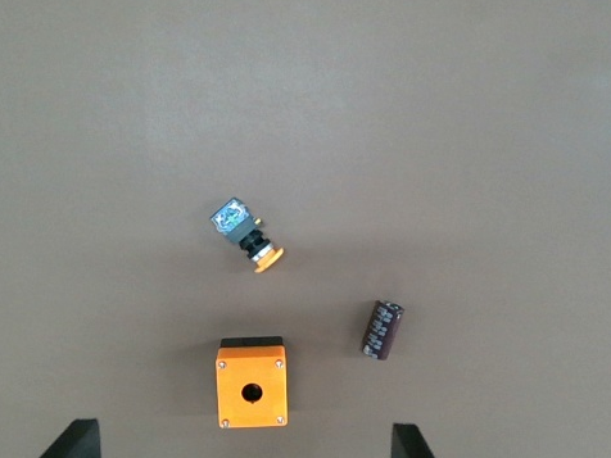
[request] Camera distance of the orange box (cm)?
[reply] 52.5 cm
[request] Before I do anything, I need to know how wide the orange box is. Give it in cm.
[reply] 7.1 cm
